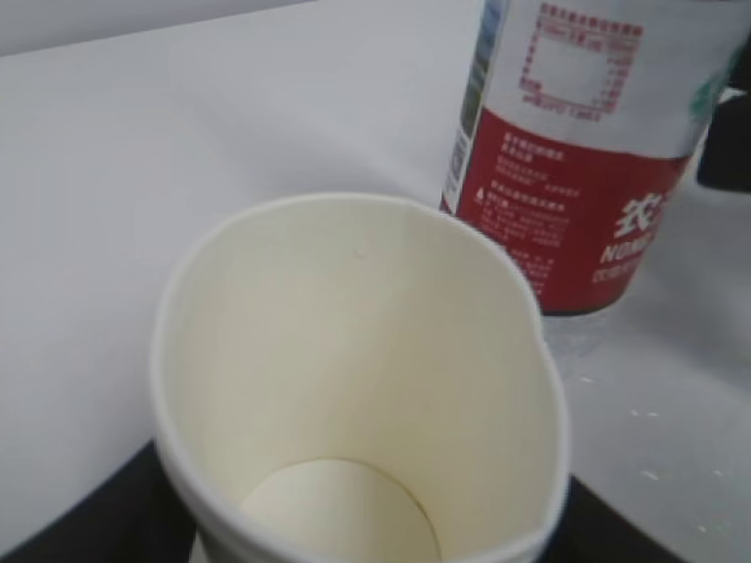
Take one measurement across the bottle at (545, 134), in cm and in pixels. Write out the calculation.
True span ≈ 5.5 cm
Opposite edges: (460, 115), (686, 166)
Apparent span = sqrt((686 - 460)^2 + (166 - 115)^2) = 232 px
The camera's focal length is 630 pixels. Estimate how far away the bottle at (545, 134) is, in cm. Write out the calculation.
Depth = focal length * true span / apparent span = 630 * 5.5 / 232 = 14.9 cm
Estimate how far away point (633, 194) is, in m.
0.152
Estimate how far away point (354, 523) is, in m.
0.152
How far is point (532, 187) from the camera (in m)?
0.156
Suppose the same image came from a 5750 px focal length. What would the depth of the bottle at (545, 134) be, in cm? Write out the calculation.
Depth = focal length * true span / apparent span = 5750 * 5.5 / 232 = 136.3 cm
